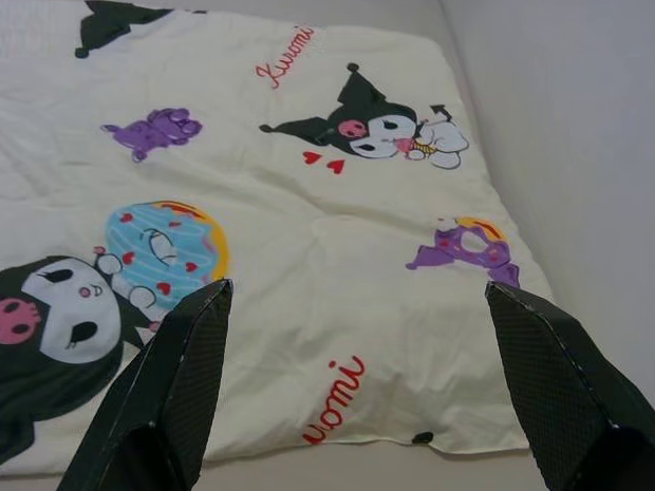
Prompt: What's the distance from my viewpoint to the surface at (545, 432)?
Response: Roughly 8.3 centimetres from the viewpoint.

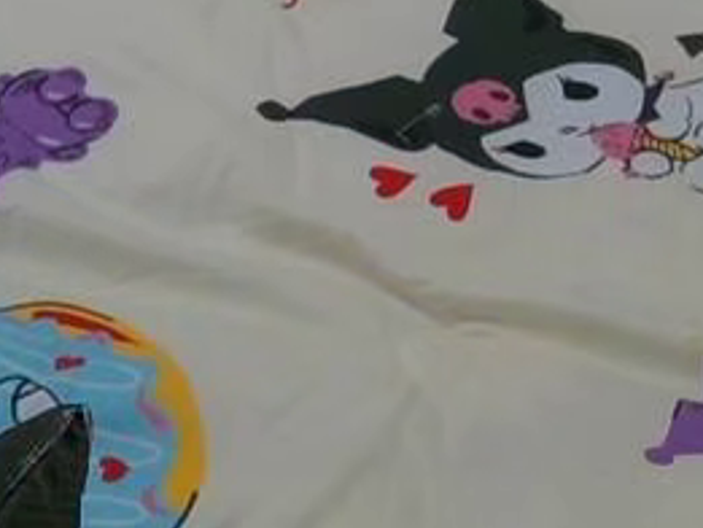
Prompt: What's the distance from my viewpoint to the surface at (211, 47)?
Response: Roughly 61.6 centimetres from the viewpoint.

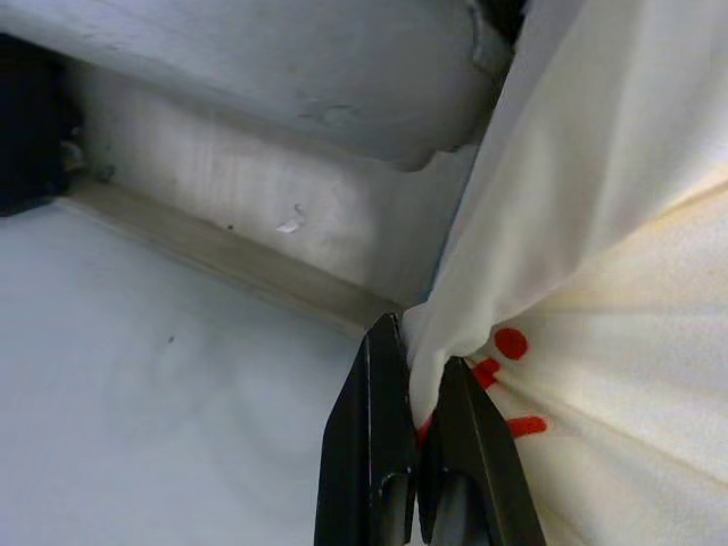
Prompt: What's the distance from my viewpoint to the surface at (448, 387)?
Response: Roughly 7.6 centimetres from the viewpoint.

